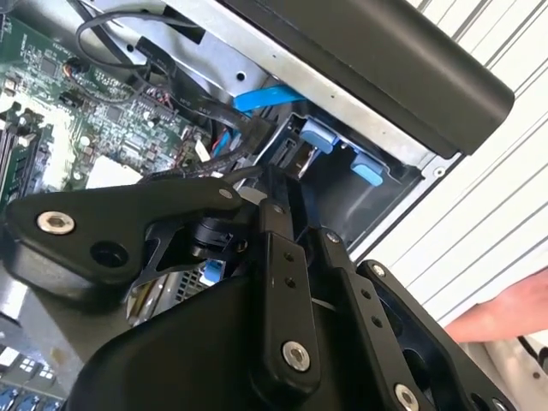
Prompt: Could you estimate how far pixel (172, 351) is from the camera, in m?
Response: 0.063 m

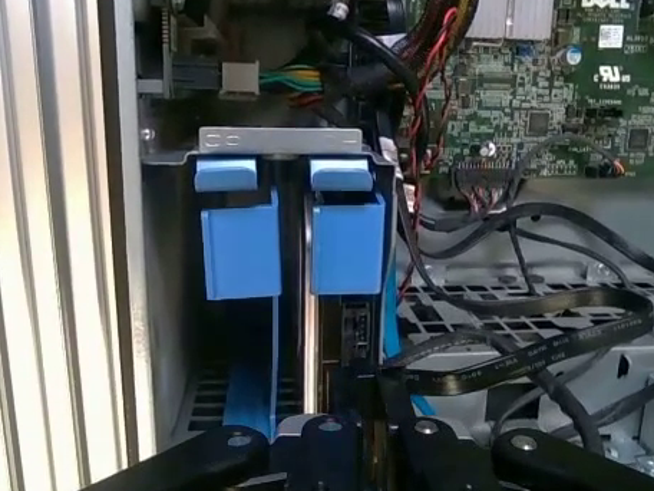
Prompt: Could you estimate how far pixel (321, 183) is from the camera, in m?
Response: 0.154 m

